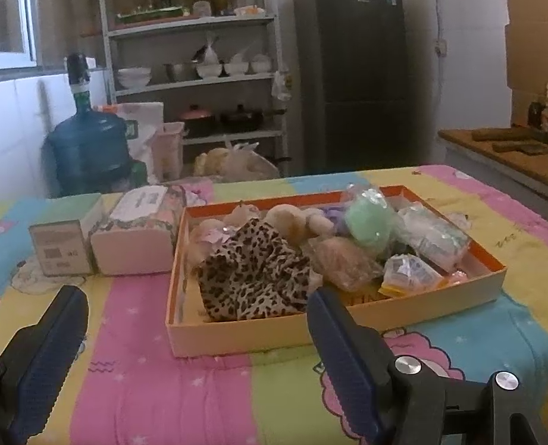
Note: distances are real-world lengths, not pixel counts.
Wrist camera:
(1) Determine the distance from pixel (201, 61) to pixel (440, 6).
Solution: 1.439 metres
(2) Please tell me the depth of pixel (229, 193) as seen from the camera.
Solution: 0.579 metres
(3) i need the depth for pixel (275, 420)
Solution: 0.210 metres
